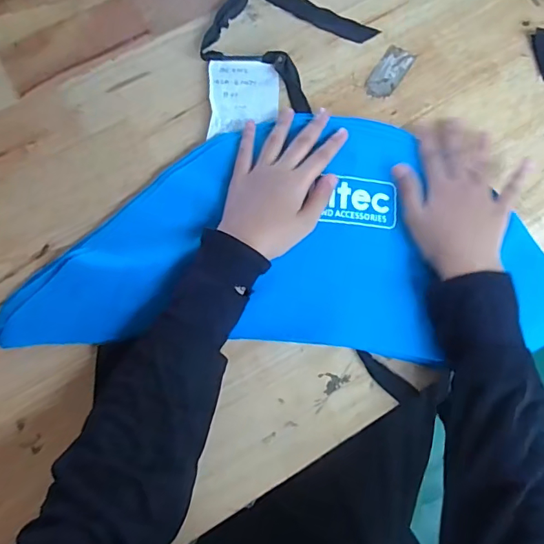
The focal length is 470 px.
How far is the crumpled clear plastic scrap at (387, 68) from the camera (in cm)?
53.5
